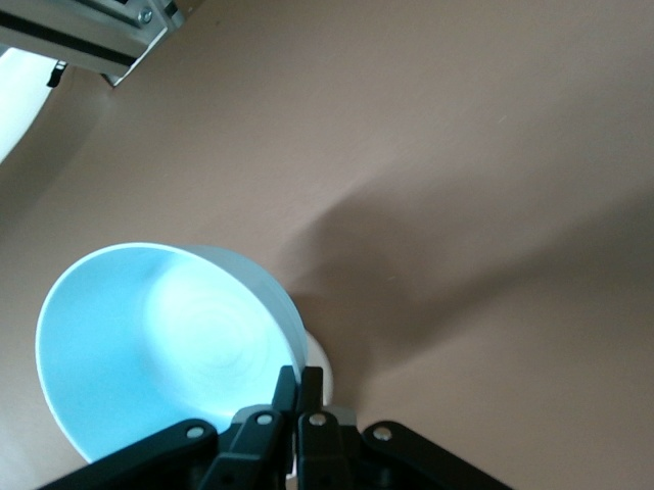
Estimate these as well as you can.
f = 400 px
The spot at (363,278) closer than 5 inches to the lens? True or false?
false

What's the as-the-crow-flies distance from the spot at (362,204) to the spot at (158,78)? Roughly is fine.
They're about 8 inches apart.

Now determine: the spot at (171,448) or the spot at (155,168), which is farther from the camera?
Looks like the spot at (155,168).

